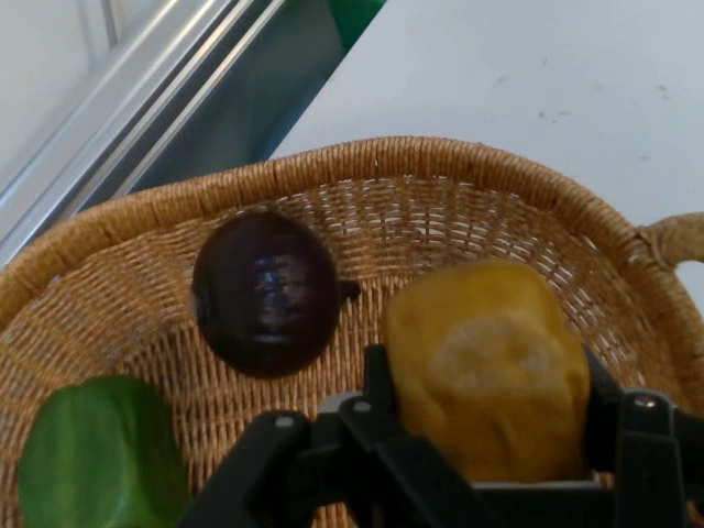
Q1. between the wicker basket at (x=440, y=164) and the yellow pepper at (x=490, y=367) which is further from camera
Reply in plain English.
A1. Seen from the camera, of the wicker basket at (x=440, y=164) and the yellow pepper at (x=490, y=367) the further one is the wicker basket.

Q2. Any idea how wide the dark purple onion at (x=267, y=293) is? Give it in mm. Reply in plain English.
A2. In reality, the dark purple onion at (x=267, y=293) is 76 mm wide.

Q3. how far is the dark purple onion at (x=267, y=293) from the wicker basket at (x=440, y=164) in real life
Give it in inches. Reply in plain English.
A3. A string stretched from the wicker basket at (x=440, y=164) to the dark purple onion at (x=267, y=293) would measure 4.2 in.

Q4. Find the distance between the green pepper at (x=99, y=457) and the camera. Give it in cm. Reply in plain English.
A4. From the lens, the green pepper at (x=99, y=457) is about 29.1 cm away.

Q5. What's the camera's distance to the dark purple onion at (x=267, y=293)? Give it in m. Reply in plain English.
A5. The dark purple onion at (x=267, y=293) lies at roughly 0.297 m from the camera.

